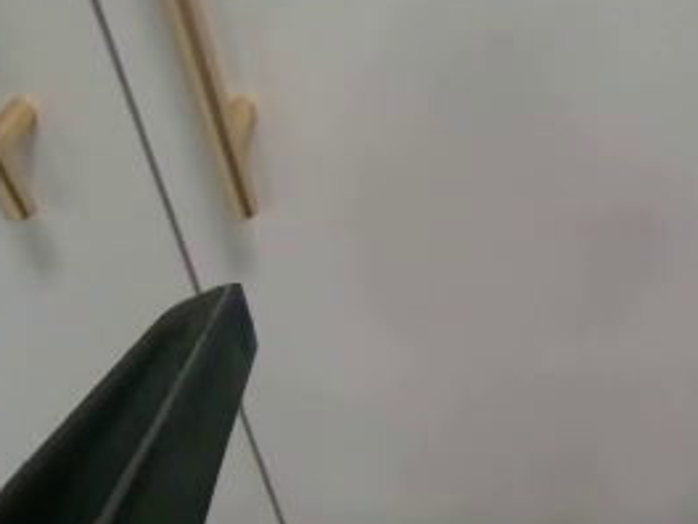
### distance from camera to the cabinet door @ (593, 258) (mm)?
about 299 millimeters

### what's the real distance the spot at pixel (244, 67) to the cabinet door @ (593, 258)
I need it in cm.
about 13.3 centimeters

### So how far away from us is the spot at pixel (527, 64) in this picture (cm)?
about 25.6 centimeters

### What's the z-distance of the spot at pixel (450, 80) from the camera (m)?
about 0.264 meters

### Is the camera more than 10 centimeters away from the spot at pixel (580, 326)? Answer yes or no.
yes

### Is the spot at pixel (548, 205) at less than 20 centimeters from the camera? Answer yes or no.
no

